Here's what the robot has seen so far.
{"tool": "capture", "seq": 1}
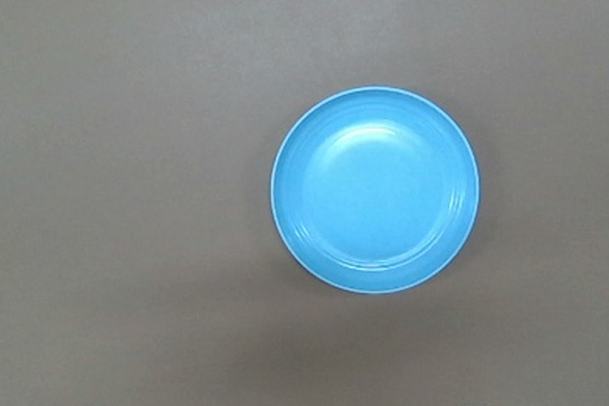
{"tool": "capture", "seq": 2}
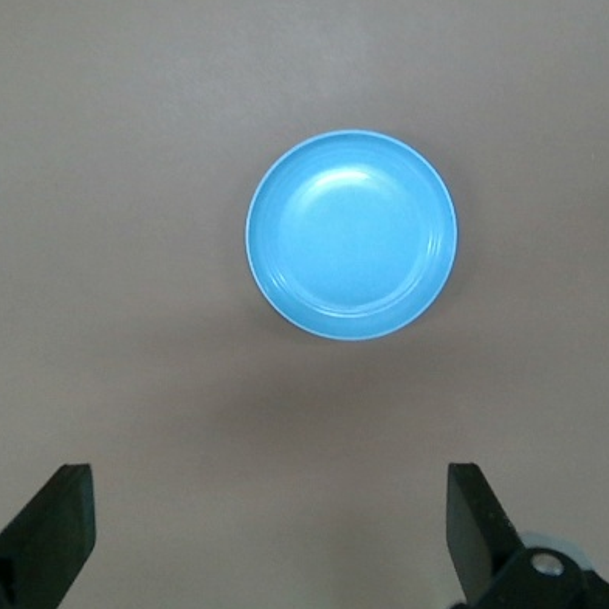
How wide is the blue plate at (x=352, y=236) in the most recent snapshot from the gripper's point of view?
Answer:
19.7 centimetres
